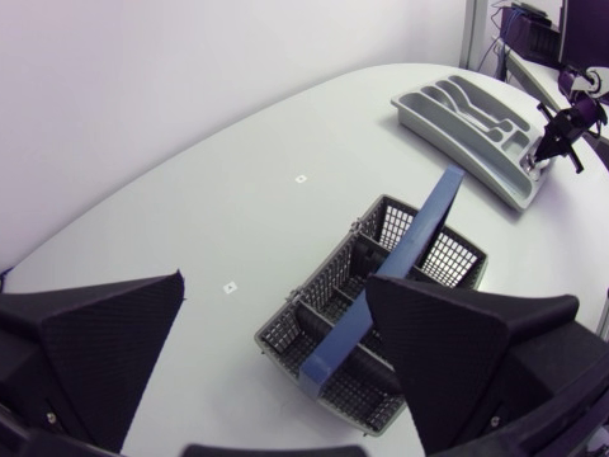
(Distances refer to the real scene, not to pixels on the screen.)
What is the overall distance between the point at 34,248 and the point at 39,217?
103 millimetres

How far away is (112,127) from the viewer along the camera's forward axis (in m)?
0.475

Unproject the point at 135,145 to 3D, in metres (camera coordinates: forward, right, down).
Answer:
(0.538, -0.373, -0.181)

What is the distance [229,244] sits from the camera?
456 mm

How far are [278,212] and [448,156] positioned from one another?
361 mm

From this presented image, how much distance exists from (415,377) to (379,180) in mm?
459

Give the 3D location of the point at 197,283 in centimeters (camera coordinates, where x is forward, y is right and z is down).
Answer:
(41.8, -16.4, 8.8)

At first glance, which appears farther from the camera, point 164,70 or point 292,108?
point 292,108

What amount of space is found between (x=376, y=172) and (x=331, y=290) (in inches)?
10.41

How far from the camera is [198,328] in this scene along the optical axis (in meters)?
0.376

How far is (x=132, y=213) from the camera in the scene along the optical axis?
51.5 centimetres

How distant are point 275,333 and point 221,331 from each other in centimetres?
13.0

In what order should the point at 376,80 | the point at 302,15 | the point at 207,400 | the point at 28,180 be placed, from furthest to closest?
the point at 376,80, the point at 302,15, the point at 28,180, the point at 207,400

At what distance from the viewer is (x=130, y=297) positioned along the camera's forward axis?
0.065 metres

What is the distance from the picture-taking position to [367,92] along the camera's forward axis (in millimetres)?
683

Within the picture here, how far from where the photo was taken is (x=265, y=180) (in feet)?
1.737

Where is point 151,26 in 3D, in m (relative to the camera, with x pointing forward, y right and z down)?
(0.388, -0.282, -0.384)

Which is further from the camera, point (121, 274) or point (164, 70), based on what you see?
point (164, 70)

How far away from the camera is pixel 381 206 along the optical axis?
33.7 cm

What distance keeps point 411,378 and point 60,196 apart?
71.6 cm

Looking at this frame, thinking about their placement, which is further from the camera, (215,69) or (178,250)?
(215,69)

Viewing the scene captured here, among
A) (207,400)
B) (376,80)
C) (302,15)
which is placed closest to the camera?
(207,400)

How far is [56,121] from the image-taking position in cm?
37.7
